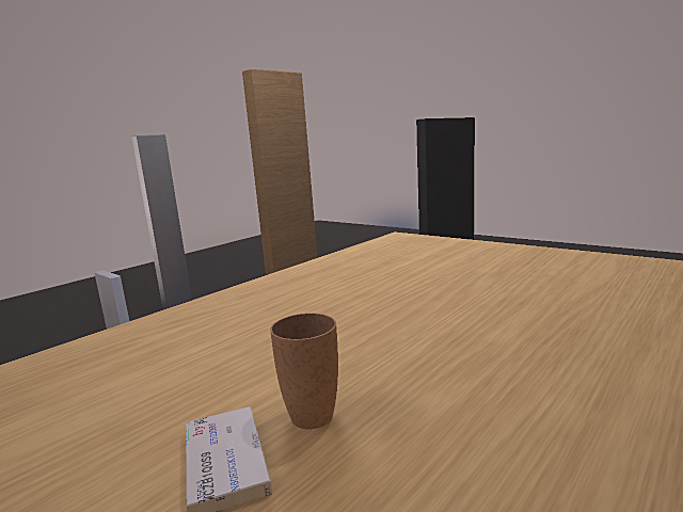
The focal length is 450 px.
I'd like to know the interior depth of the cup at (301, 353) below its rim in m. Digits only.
0.09
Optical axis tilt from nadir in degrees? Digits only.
75
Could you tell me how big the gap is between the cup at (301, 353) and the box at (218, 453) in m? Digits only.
0.03
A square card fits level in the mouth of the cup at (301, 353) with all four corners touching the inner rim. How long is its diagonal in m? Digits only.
0.05
